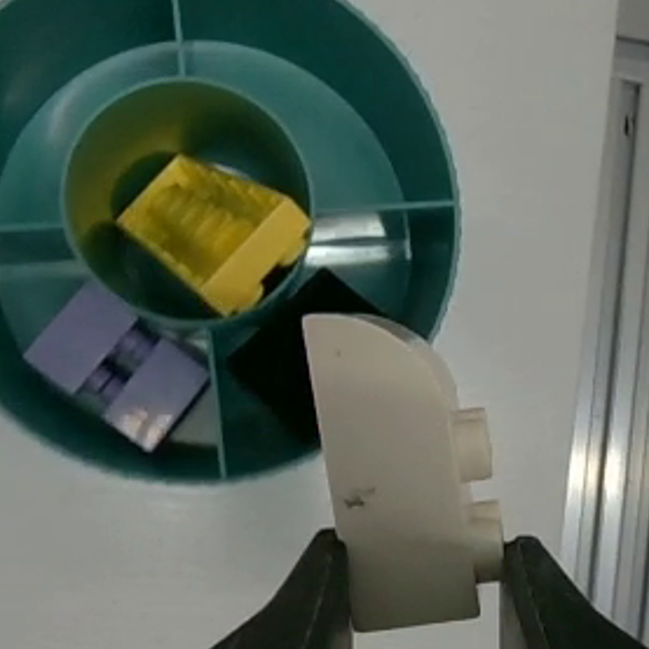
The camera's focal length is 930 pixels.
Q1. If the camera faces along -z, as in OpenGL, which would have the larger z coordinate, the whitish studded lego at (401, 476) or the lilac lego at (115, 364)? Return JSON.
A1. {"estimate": "the whitish studded lego"}

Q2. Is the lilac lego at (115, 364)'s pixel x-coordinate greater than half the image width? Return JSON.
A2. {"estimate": "no"}

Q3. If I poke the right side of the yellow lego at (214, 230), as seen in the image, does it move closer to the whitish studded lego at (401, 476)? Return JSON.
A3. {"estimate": "no"}

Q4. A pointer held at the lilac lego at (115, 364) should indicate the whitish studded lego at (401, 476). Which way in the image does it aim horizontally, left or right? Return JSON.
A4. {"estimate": "right"}

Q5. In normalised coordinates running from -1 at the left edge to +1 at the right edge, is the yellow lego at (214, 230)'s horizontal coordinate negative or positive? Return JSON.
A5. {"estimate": "negative"}

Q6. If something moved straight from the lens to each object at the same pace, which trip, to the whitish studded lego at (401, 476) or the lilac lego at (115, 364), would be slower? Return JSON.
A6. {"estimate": "the lilac lego"}

